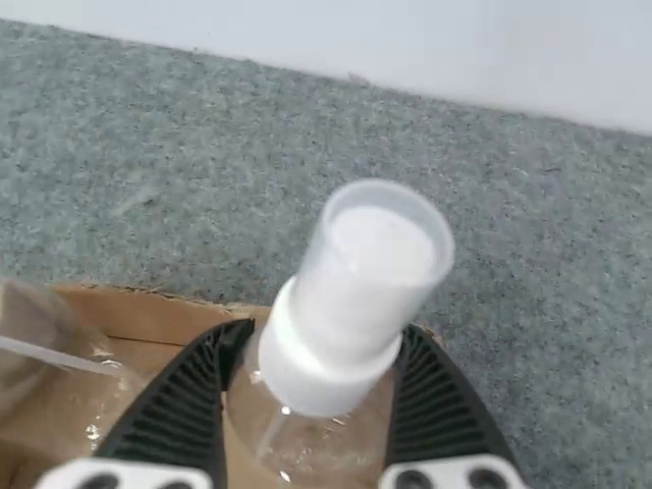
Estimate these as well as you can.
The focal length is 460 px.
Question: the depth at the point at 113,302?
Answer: roughly 223 mm

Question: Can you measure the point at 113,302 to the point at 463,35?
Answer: roughly 290 mm

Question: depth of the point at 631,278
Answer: roughly 314 mm

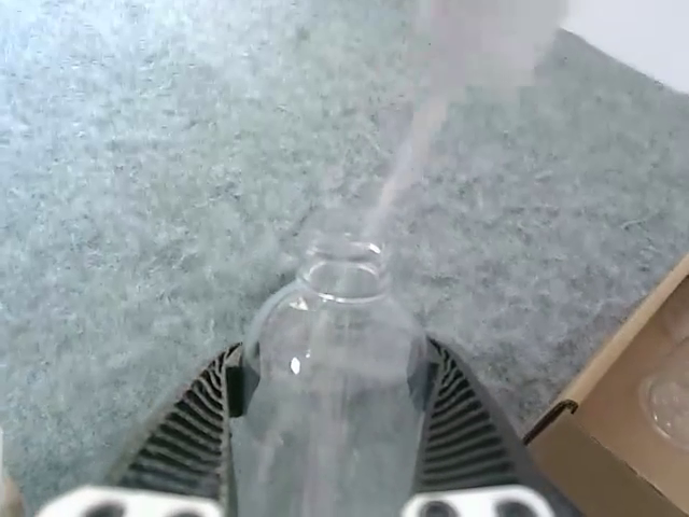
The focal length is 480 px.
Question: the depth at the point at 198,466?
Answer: roughly 85 mm

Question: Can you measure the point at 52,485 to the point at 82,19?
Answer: roughly 327 mm

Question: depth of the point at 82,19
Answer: roughly 358 mm

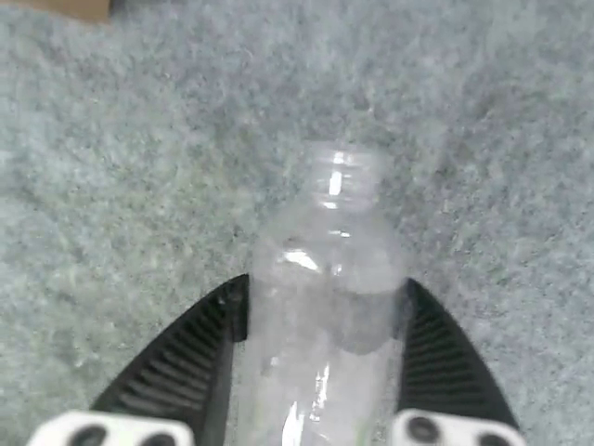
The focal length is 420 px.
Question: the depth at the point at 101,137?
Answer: roughly 134 mm

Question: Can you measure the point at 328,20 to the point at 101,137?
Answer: roughly 80 mm

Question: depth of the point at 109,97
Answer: roughly 131 mm

